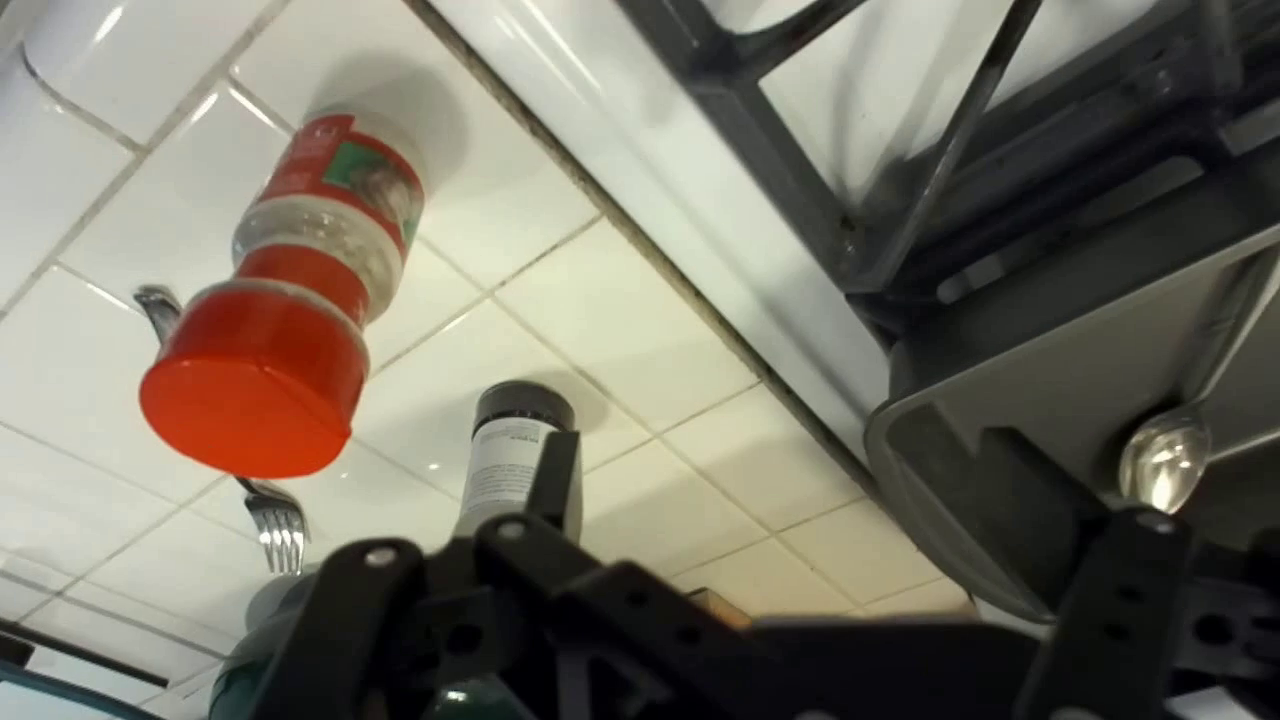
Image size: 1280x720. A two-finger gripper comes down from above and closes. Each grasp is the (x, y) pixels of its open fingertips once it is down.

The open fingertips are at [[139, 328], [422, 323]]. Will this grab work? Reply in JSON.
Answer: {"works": true}

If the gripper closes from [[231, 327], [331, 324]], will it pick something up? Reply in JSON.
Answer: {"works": false, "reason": "too_narrow"}

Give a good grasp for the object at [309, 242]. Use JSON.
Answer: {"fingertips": [[144, 277], [409, 384]]}

